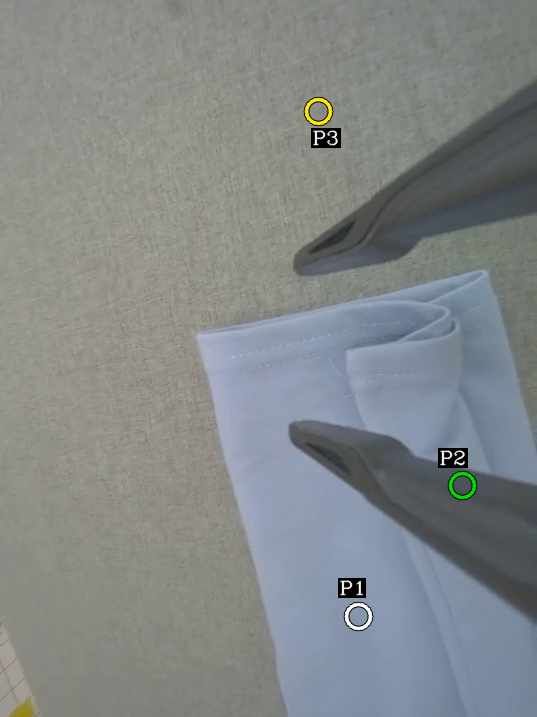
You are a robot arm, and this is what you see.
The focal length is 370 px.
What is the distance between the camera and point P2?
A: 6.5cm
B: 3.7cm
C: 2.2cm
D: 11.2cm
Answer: A
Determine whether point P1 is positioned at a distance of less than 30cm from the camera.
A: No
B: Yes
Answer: B
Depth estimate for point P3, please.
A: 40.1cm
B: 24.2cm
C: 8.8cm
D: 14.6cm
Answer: D
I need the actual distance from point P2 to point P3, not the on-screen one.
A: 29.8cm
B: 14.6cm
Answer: B
